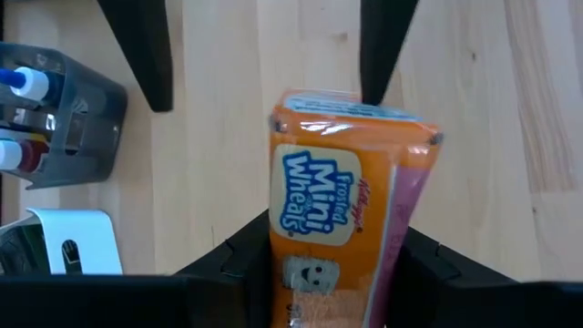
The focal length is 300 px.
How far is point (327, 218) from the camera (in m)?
0.068
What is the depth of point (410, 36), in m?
0.282
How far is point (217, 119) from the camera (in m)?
0.326
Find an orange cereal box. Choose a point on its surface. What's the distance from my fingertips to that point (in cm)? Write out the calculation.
Where the fingertips would meet: at (321, 218), depth ≈ 11.0 cm
Orange cereal box: at (355, 150), depth ≈ 6.4 cm
Ahead = object depth - fingertip depth = 6.4 - 11.0 = -4.6 cm
Right of the fingertips ≈ 0.3 cm
Down from the fingertips ≈ -2.3 cm
Straight-line distance = sqrt(ahead^2 + right^2 + down^2) = sqrt((-4.6)^2 + 0.3^2 + (-2.3)^2) = 5.2 cm
